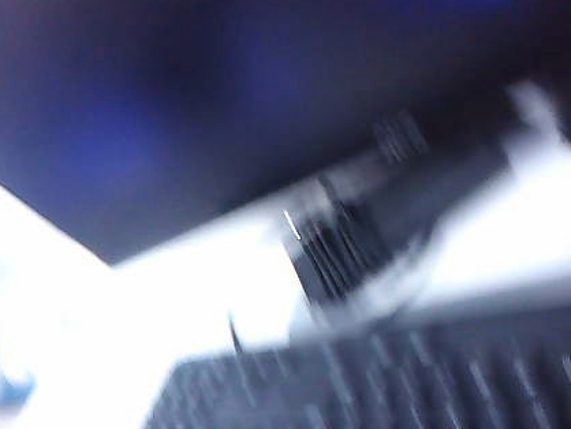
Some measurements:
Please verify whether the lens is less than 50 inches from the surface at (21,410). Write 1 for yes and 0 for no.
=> 1
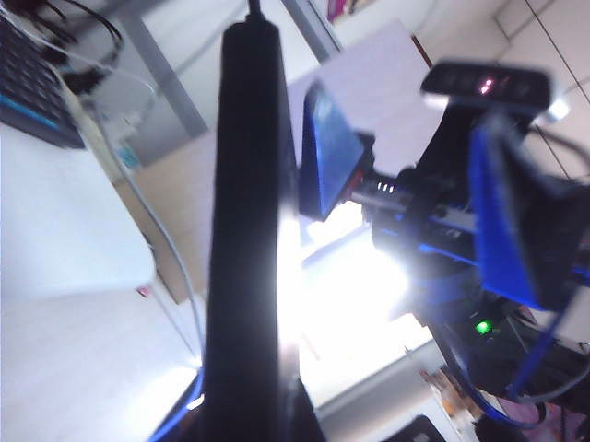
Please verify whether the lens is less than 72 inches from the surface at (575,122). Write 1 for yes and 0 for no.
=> 0
